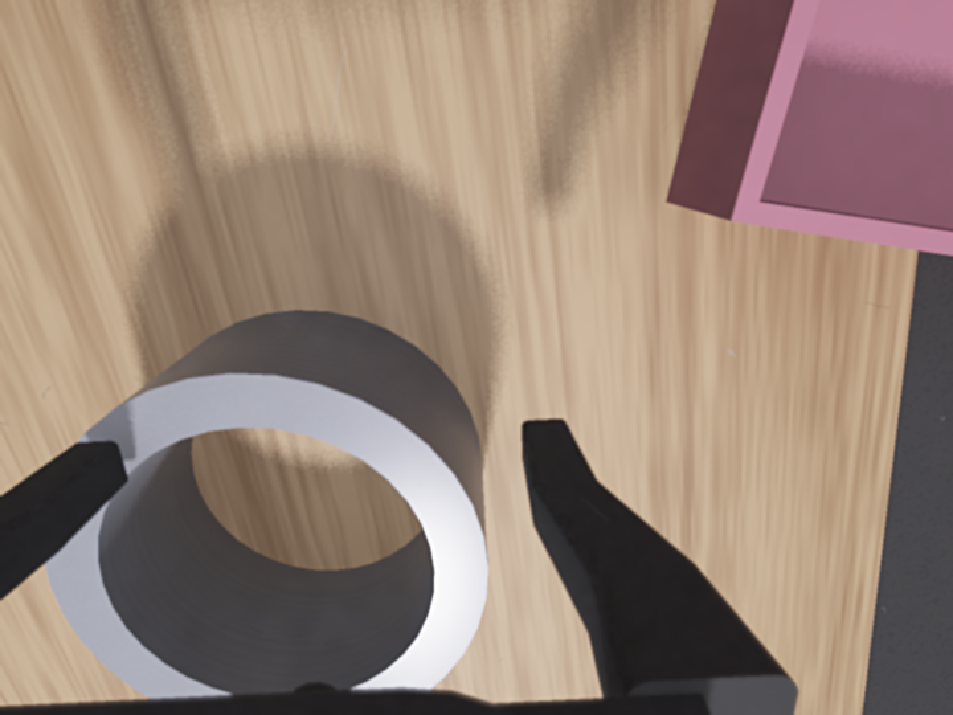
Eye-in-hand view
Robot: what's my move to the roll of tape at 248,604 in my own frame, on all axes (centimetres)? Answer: left 3.5 cm, down 6.8 cm, forward 3.1 cm
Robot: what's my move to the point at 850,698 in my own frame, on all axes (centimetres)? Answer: right 16.9 cm, down 13.3 cm, forward 5.0 cm
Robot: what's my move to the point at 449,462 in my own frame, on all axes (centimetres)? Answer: right 2.5 cm, down 0.7 cm, forward 0.7 cm
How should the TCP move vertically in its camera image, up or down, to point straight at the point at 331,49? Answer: up
